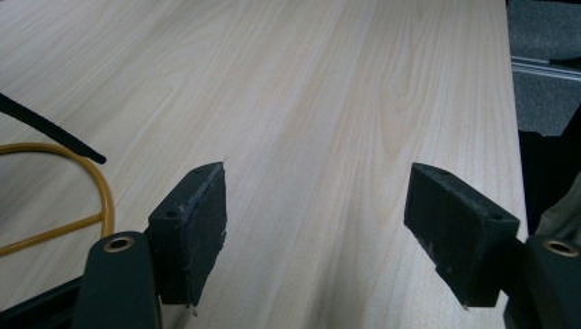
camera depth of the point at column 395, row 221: 14.9 centimeters
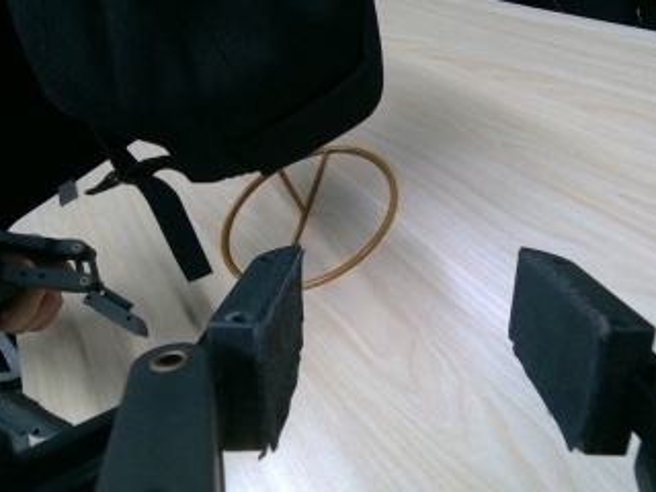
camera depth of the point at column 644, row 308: 23.3 centimeters
